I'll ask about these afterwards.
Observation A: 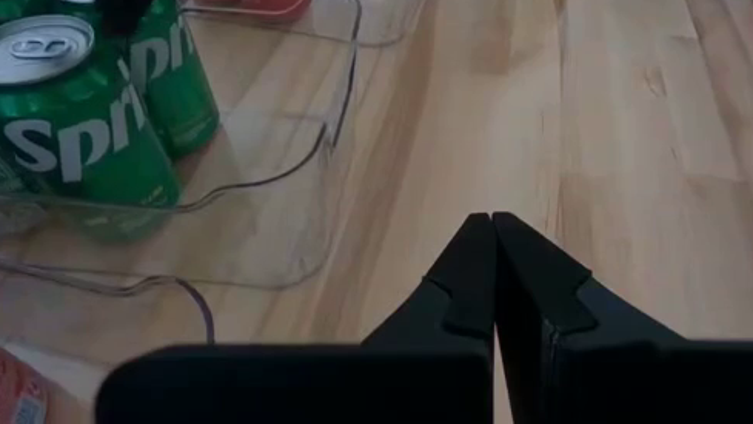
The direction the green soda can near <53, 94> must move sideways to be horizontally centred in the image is right.
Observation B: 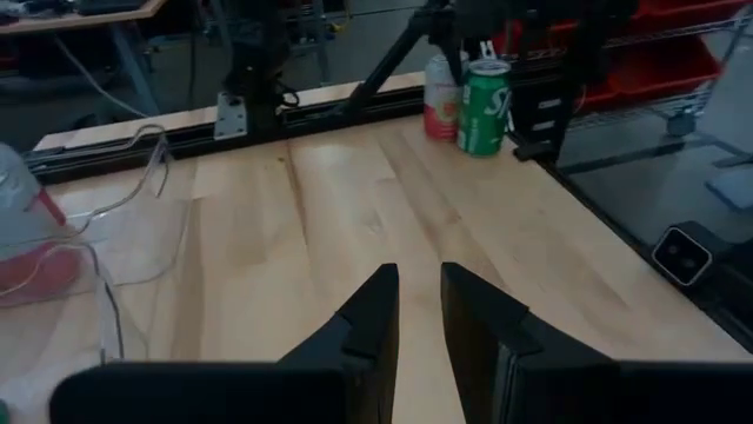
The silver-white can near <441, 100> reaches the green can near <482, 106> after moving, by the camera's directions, 4.9 cm to the right, 1.7 cm down and 3.2 cm back.
